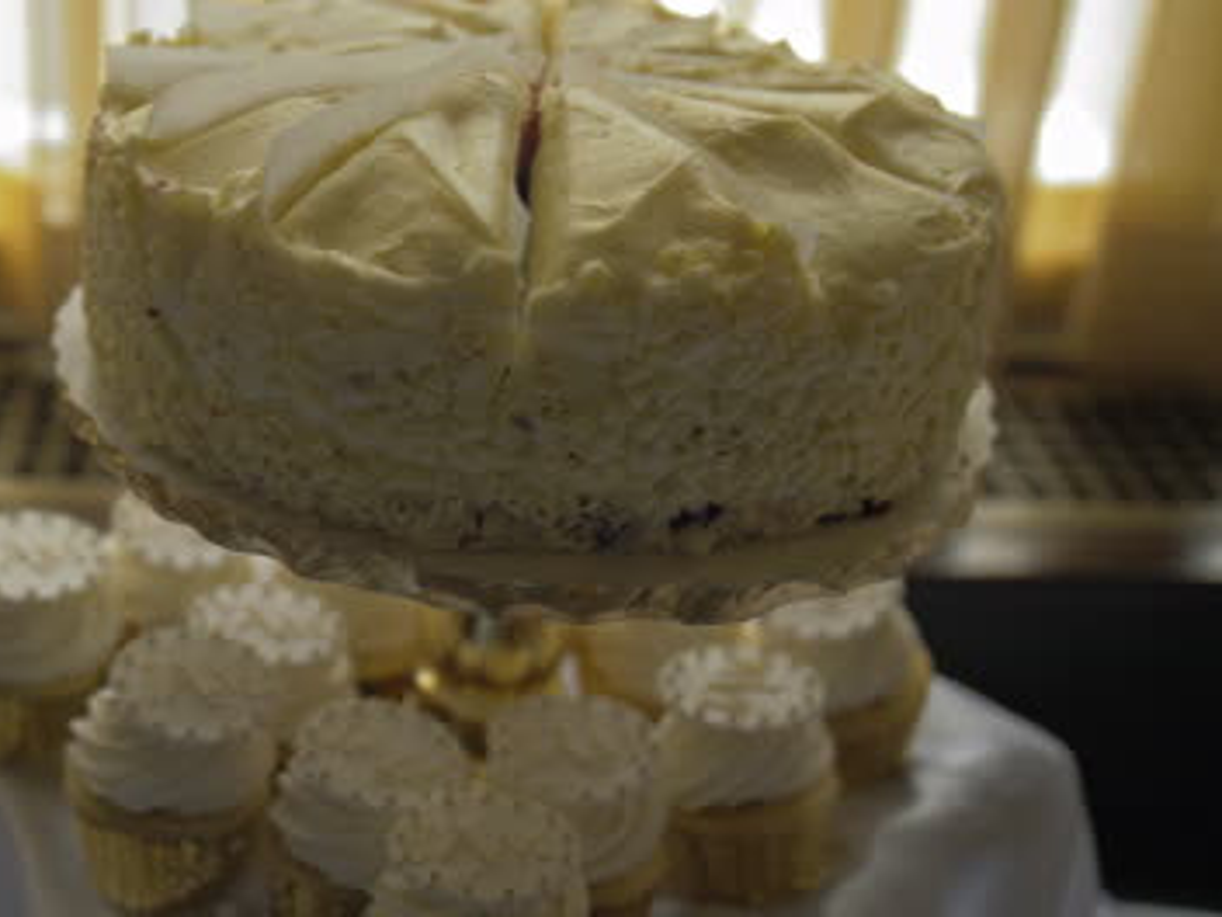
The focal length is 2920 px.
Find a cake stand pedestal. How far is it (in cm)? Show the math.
Pixel: (491, 672)
Endpoints: (425, 706), (564, 626)
Size in pixels = sqrt((564 - 425)^2 + (706 - 626)^2) = 160 px
Actual size ≈ 5.2 cm
Depth = focal length * actual size / size in pixels = 2920 * 5.2 / 160 = 94.9 cm
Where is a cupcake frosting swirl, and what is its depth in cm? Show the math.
Pixel: (178, 727)
Endpoints: (71, 765), (275, 689)
Size in pixels = sqrt((275 - 71)^2 + (765 - 689)^2) = 218 px
Actual size ≈ 6.7 cm
Depth = focal length * actual size / size in pixels = 2920 * 6.7 / 218 = 89.7 cm
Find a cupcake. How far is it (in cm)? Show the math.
Pixel: (22, 633)
Endpoints: (1, 762), (36, 512)
Size in pixels = sqrt((36 - 1)^2 + (762 - 512)^2) = 252 px
Actual size ≈ 8.2 cm
Depth = focal length * actual size / size in pixels = 2920 * 8.2 / 252 = 95.0 cm
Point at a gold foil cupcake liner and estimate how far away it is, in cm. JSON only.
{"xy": [15, 713], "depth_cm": 94.7}
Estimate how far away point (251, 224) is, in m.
0.80
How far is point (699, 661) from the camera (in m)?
0.93
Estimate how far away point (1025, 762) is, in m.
1.00
